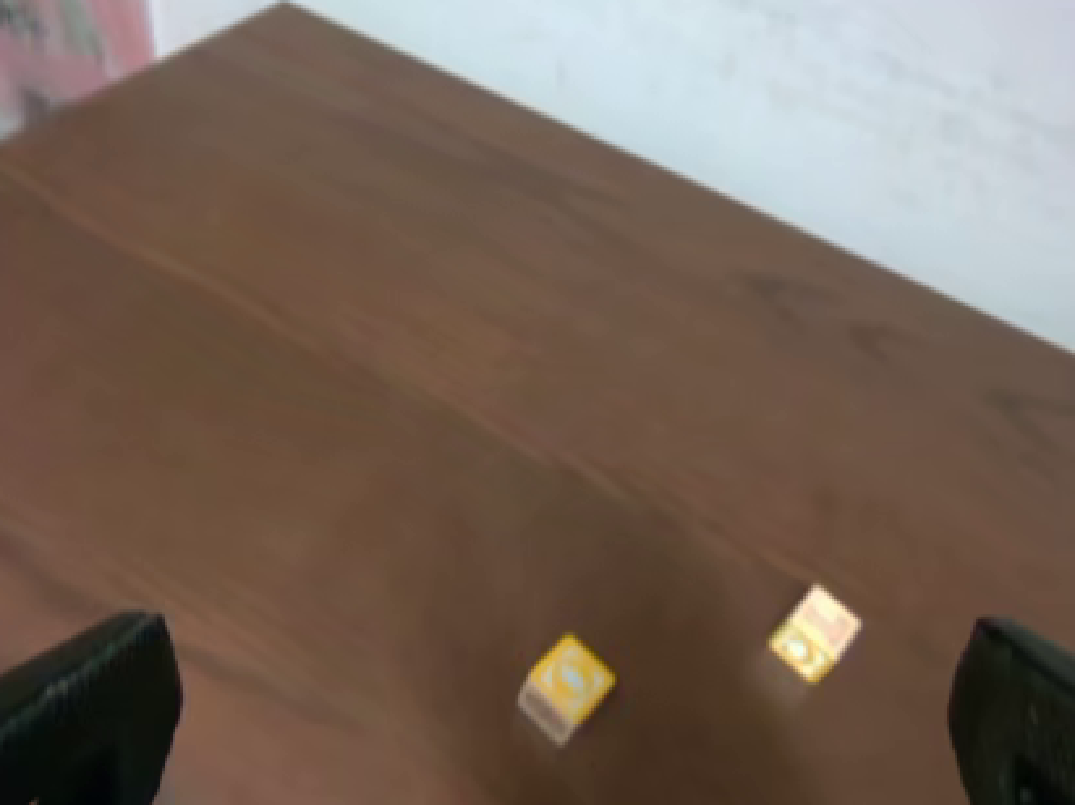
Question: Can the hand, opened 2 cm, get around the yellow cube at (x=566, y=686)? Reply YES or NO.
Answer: NO.

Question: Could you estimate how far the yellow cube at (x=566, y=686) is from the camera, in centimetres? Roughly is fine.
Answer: 37 cm.

